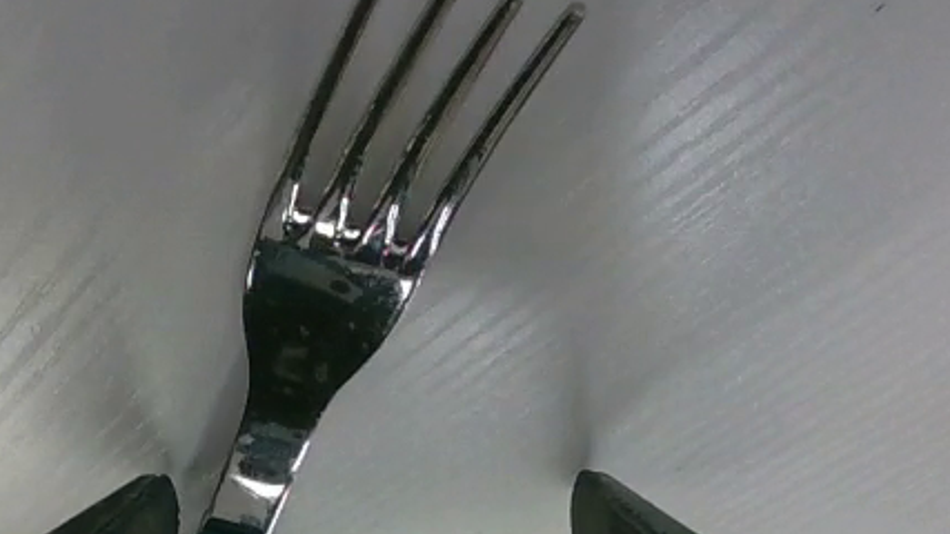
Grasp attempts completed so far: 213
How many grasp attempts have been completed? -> 213 grasp attempts have been completed.
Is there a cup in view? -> No, there isn't.
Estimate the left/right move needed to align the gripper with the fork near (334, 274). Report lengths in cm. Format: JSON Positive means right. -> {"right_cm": -0.5}
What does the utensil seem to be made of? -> It seems to be made of shiny metal.
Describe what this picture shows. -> A shiny fork lies on a plain grey surface, with the dark tips of a gripper showing at the bottom edge.
